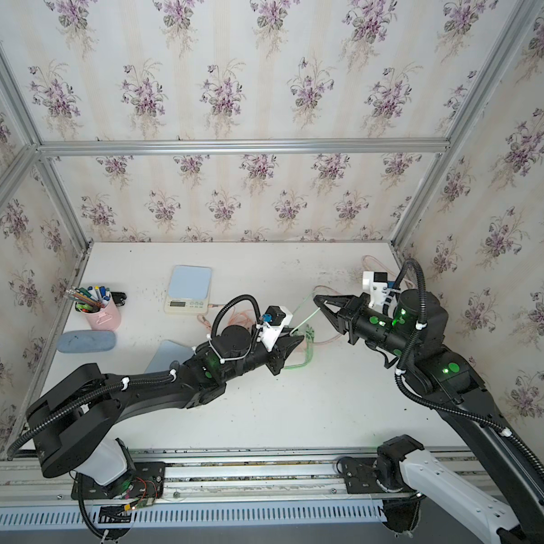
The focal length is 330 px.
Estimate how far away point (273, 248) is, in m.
1.22
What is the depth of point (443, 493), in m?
0.55
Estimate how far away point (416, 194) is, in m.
1.11
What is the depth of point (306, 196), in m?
1.13
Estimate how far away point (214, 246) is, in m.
1.23
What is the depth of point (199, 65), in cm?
83.3
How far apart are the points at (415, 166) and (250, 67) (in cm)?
59.4
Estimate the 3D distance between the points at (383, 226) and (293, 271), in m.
0.39
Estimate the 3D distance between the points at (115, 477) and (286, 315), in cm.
43.7
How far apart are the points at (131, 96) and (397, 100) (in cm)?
71.7
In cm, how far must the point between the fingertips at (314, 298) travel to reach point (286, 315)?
7.6
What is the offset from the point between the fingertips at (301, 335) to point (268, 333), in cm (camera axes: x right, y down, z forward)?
-8.3, -2.0, -8.2
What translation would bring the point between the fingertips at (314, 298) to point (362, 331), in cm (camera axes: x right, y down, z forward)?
6.6, 5.3, -8.5
